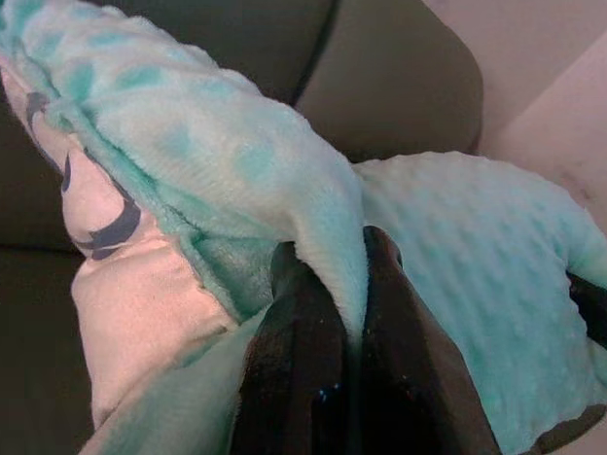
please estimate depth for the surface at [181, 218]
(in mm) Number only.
109
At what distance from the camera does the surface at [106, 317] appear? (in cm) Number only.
11.8
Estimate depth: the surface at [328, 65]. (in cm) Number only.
63.9
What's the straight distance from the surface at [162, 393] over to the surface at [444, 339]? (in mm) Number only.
54
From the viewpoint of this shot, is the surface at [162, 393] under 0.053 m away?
no
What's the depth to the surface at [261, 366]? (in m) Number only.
0.060
